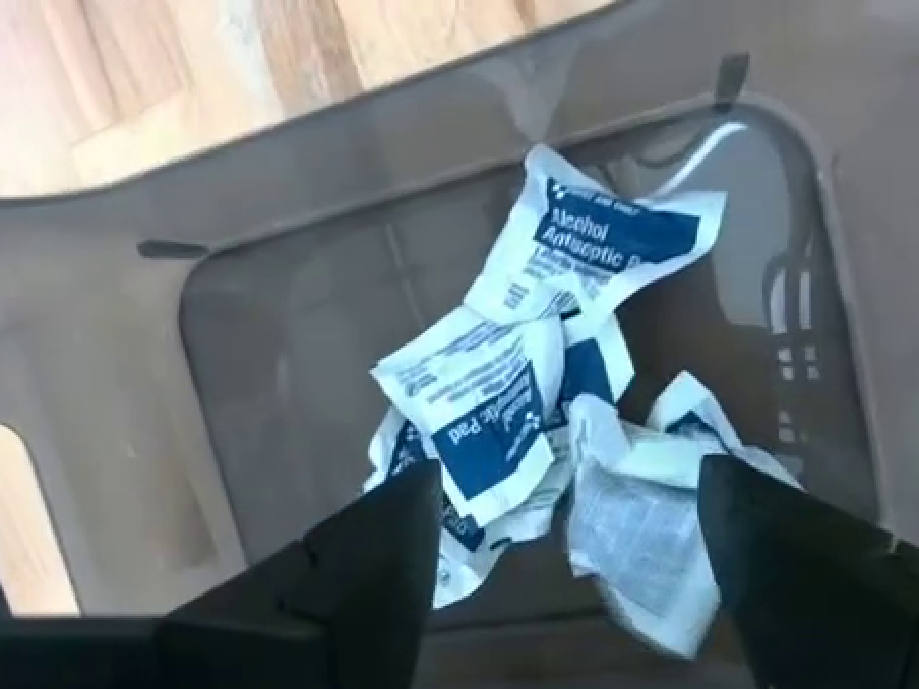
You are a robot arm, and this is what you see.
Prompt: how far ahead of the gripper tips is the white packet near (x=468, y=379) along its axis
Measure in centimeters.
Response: roughly 5.3 cm

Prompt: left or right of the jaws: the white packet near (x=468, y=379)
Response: left

